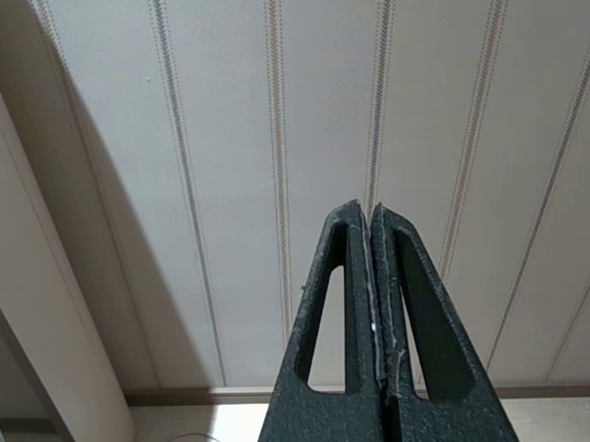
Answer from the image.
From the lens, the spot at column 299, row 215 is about 31 inches away.
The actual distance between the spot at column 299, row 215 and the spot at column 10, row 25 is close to 16 inches.
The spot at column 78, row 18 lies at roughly 25 inches from the camera.
